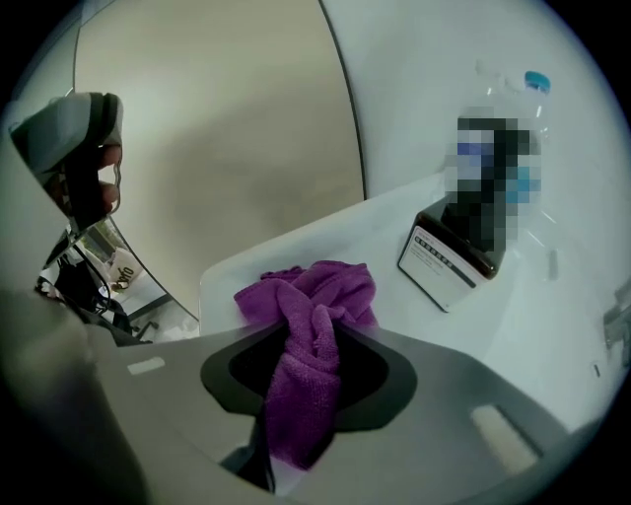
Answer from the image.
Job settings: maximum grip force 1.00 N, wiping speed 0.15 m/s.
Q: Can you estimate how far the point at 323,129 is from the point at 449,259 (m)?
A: Close to 0.507 meters.
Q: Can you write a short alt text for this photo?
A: A wrist-camera view of a purple cloth at a gripper, with bottles on a white surface nearby.
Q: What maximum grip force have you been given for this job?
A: The maximum grip force is 1.00 N.
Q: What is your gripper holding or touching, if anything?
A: A purple cloth
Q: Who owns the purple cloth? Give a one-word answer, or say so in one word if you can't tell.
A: Unknown
